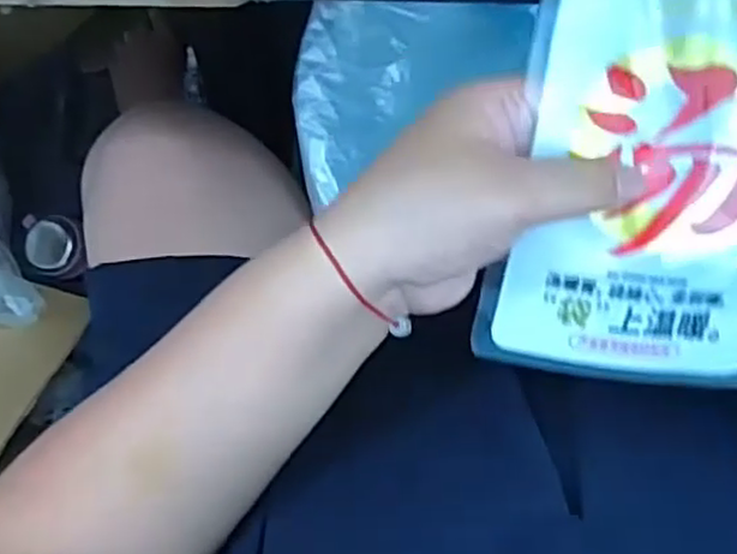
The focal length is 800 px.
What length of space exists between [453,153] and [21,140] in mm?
813

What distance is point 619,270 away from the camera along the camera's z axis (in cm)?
33.8

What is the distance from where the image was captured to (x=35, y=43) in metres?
0.946

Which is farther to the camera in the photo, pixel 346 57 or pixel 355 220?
pixel 346 57

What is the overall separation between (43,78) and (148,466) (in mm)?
793

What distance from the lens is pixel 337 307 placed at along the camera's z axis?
31.1 centimetres

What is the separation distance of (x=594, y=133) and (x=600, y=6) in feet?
0.163

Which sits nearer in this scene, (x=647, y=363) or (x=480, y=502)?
(x=480, y=502)

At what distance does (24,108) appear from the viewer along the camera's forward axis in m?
0.951

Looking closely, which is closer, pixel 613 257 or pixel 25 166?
pixel 613 257

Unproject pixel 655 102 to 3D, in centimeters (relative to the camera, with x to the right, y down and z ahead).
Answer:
(11.4, -7.0, 32.7)

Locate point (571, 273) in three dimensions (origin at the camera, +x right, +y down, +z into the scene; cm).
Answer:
(8.4, -0.2, 34.0)

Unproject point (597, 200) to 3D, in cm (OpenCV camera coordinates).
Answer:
(8.8, -3.0, 31.6)

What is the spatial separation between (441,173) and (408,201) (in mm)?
15

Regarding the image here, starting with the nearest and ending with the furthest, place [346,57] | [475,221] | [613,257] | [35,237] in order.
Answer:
[475,221] → [613,257] → [346,57] → [35,237]

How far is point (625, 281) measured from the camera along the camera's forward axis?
0.339 meters

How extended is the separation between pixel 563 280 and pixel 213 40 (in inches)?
15.89

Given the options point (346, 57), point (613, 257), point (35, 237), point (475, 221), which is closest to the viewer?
point (475, 221)

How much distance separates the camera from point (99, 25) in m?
0.943

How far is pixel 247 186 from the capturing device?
531mm

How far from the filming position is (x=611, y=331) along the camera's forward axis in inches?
13.77

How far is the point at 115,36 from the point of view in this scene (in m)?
0.948

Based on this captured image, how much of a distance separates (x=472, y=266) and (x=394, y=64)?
272 mm
